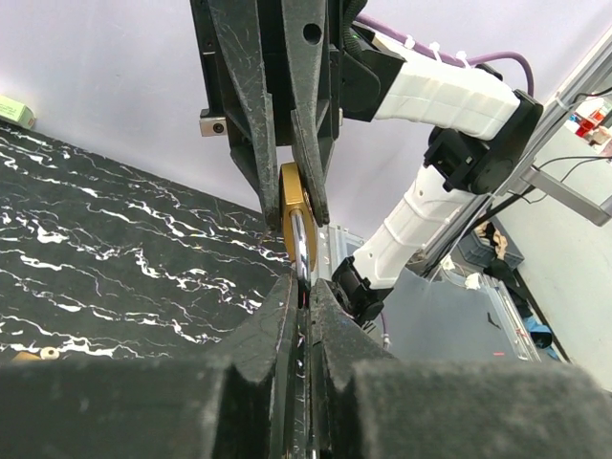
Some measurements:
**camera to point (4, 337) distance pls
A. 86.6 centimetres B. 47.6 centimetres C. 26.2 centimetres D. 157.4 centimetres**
B

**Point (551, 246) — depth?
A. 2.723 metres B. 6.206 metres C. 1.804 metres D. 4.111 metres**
A

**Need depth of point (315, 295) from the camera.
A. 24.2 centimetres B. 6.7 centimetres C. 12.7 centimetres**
C

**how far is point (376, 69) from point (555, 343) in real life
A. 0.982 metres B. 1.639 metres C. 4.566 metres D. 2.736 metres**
D

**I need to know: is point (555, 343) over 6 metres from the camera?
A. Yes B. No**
B

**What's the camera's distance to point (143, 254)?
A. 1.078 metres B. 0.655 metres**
B

